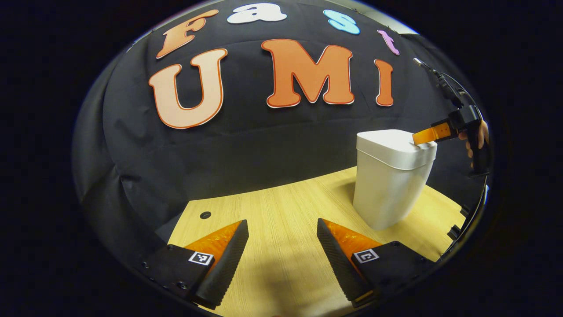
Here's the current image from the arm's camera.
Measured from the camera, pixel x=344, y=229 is 11.0 centimeters away.
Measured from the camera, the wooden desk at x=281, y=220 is 45.5 centimeters away.
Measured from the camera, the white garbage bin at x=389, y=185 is 25.3 centimeters away.
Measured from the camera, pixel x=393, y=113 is 54.9 centimeters away.
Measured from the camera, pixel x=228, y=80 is 35.7 centimeters away.
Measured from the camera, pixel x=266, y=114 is 44.7 centimeters away.
